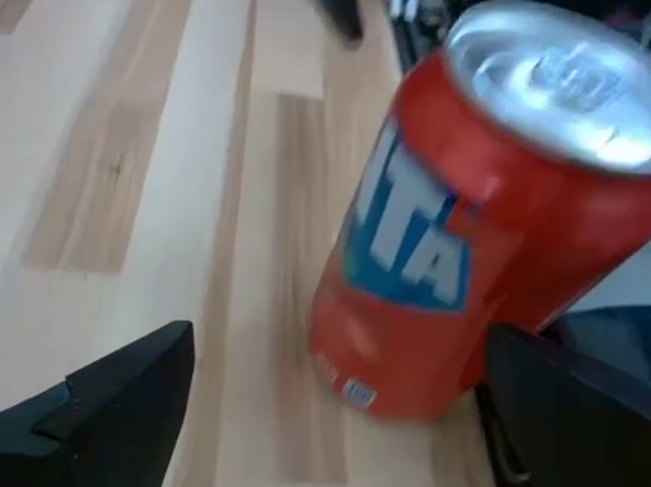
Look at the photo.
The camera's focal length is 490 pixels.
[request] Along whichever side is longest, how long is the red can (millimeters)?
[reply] I'd guess 128 mm.
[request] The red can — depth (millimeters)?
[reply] It's roughly 95 mm from the lens.
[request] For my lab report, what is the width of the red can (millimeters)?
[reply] It's about 59 mm across.
